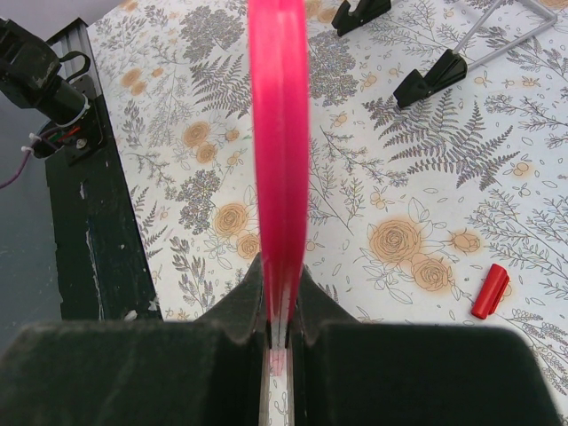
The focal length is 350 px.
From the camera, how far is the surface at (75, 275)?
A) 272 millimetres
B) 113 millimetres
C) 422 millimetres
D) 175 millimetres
C

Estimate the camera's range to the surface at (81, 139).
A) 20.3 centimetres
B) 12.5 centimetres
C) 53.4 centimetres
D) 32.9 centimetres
C

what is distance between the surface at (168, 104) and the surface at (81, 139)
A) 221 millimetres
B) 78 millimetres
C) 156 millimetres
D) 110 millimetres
C

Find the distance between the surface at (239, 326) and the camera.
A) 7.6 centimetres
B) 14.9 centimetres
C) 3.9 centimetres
A

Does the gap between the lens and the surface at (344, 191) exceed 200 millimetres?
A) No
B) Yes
B

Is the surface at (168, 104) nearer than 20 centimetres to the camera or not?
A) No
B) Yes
A

